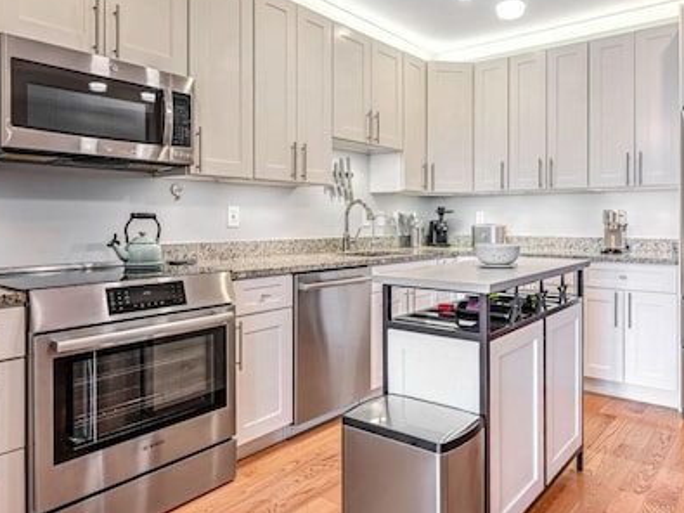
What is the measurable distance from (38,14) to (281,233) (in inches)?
69.5

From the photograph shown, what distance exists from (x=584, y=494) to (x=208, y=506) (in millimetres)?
1574

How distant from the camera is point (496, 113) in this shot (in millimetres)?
4074

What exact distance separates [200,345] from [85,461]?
0.58 metres

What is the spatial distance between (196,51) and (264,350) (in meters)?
1.51

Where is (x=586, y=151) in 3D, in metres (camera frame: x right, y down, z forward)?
(1.75, -0.75, 3.63)

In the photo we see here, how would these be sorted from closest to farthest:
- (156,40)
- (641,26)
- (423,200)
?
(156,40), (641,26), (423,200)

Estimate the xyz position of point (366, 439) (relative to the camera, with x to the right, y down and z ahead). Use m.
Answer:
(0.08, 0.54, 1.57)

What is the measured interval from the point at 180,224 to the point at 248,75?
2.91 feet

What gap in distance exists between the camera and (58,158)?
7.31 ft

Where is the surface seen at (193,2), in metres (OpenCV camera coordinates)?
(-0.71, -1.23, 2.63)

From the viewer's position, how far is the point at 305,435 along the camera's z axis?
2954mm

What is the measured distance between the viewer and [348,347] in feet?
10.1

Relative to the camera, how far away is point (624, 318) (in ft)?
10.7

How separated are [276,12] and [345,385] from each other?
215 cm

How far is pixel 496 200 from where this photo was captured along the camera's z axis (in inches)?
174

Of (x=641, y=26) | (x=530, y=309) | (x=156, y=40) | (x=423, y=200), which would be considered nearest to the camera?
(x=530, y=309)

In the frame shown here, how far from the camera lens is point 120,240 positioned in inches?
108

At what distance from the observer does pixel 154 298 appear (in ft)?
7.07

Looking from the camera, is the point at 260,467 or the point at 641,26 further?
the point at 641,26

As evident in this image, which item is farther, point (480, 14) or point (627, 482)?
point (480, 14)

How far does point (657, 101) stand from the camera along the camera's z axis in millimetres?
3303
